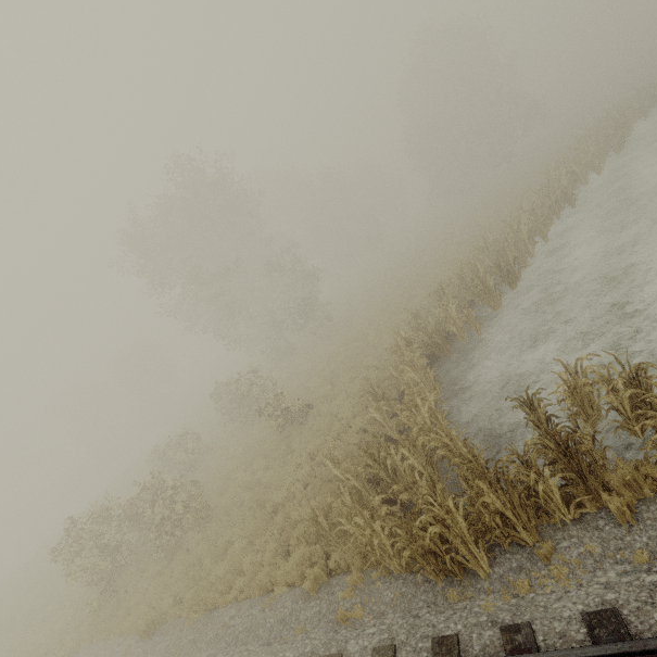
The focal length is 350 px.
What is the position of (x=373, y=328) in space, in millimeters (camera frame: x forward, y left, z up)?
(21596, -2745, 23)

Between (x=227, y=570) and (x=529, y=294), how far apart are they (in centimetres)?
1426

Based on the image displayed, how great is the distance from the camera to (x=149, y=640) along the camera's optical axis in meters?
9.59

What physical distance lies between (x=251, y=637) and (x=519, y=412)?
8130 millimetres

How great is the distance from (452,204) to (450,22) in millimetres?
20128

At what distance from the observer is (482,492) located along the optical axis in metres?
5.97

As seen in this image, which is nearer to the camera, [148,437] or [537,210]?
[537,210]

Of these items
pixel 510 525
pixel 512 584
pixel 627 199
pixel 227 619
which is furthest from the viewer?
pixel 627 199

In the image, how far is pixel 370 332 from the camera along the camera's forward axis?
21033 mm

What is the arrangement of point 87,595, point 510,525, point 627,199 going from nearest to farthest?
1. point 510,525
2. point 87,595
3. point 627,199

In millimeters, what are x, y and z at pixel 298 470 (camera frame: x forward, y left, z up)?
(13073, 1153, -5330)

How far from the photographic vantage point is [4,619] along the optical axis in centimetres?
1907

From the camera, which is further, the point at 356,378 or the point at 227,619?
the point at 356,378

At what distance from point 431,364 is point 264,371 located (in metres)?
19.4

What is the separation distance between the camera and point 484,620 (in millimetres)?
5000

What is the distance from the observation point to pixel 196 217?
25.8 meters

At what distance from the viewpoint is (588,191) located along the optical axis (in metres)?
19.7

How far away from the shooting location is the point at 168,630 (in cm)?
945

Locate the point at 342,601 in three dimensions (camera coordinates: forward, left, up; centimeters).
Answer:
(685, -27, -534)

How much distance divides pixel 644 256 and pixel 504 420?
7831 millimetres

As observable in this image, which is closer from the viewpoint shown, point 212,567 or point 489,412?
point 489,412
